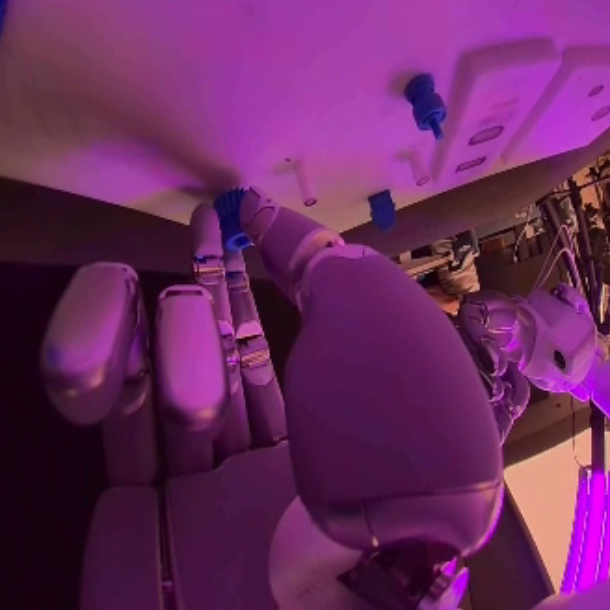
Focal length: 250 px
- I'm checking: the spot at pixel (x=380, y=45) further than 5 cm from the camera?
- yes
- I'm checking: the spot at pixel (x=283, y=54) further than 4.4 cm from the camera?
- yes
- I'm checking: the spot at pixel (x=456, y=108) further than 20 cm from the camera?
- no
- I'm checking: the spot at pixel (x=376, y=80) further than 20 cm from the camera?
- no
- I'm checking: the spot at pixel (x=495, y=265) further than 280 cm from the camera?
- no
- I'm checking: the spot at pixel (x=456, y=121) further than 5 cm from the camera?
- yes
